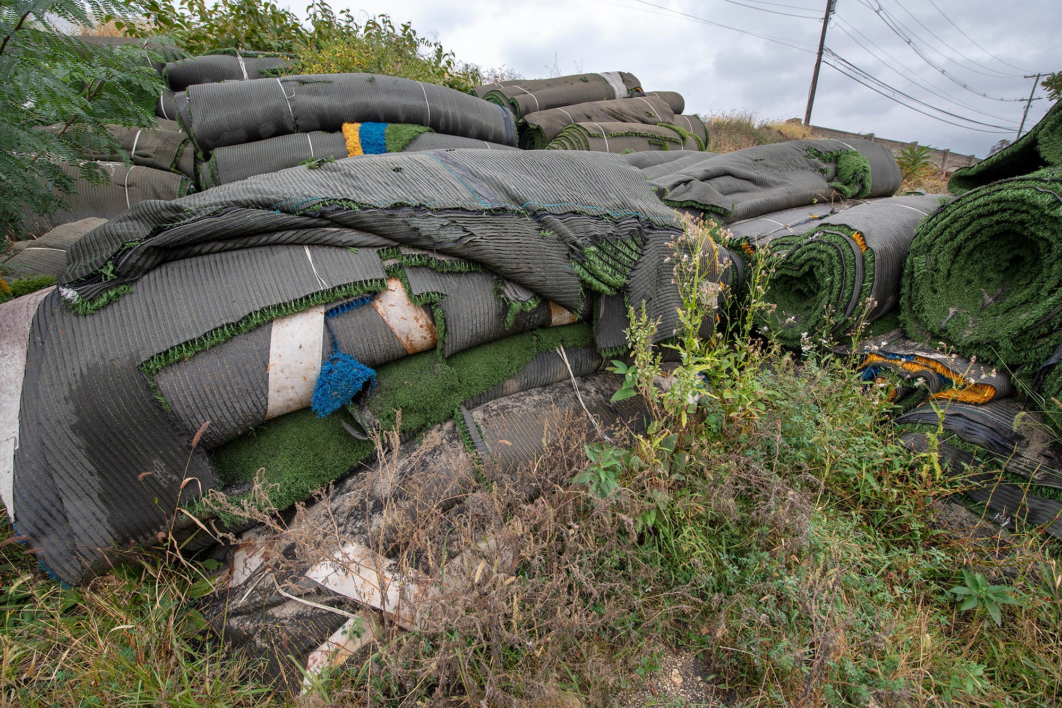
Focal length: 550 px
[INFO] true width of the white strapping band at pixel (294, 360): 0.29 meters
[INFO] true width of the rusty stained white strap at pixel (369, 582): 0.25 meters
[INFO] true width of the roll of green turf at pixel (841, 268): 0.82 meters
[INFO] the roll of green turf at pixel (841, 268) vs the rusty stained white strap at pixel (369, 582) nearer: The rusty stained white strap
[INFO] distance from the white strapping band at pixel (294, 360) to the folded turf sheet at pixel (310, 309): 0.30 meters
[INFO] depth at the white strapping band at pixel (294, 360): 3.00 meters
